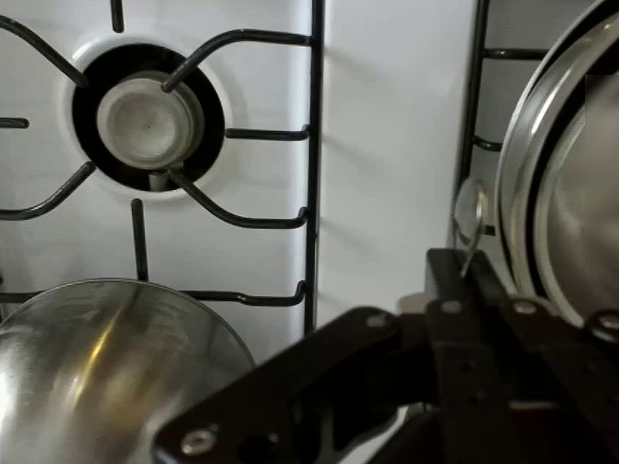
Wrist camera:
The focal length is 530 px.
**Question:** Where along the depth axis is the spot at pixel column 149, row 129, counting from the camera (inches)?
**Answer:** The camera is 14.5 inches from the spot at pixel column 149, row 129.

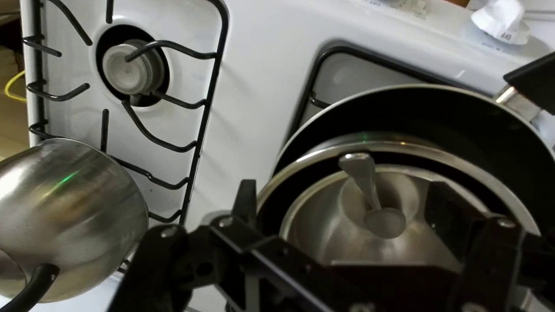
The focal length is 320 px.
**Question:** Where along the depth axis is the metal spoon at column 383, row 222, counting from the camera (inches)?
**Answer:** The camera is 13.0 inches from the metal spoon at column 383, row 222.

